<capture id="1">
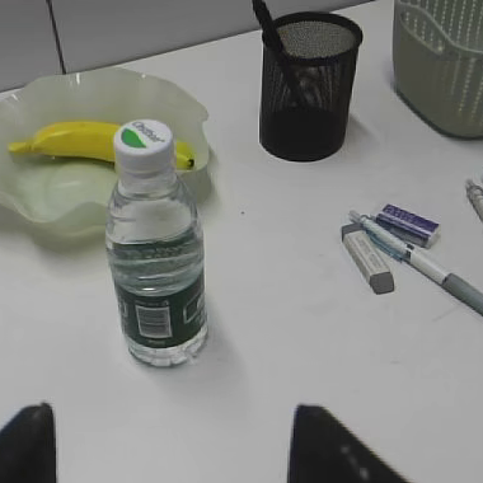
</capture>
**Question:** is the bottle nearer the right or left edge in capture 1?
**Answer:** Left

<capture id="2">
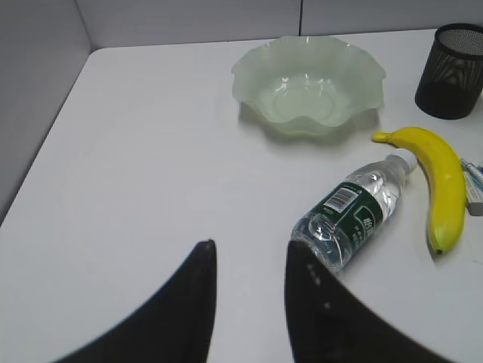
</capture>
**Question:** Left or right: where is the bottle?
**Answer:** Right

